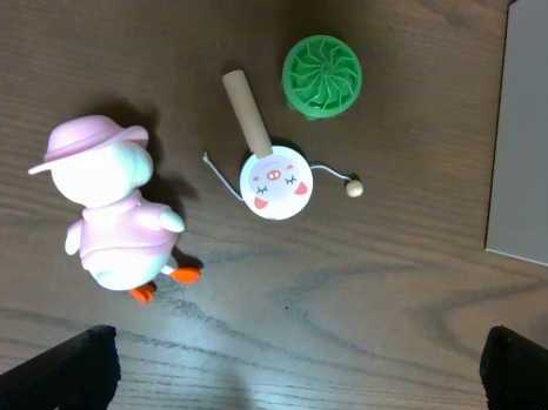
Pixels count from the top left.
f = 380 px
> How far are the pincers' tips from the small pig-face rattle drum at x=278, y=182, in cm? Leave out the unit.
17.2
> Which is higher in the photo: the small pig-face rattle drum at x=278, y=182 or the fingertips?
the small pig-face rattle drum at x=278, y=182
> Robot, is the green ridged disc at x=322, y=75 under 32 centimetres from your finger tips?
yes
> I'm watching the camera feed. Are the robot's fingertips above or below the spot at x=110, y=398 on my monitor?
above
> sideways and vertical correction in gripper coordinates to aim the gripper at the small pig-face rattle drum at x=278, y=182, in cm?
left: 1.0, down: 2.4
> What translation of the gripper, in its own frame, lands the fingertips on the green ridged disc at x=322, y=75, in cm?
right: 1.9, up: 4.4, forward: 18.2
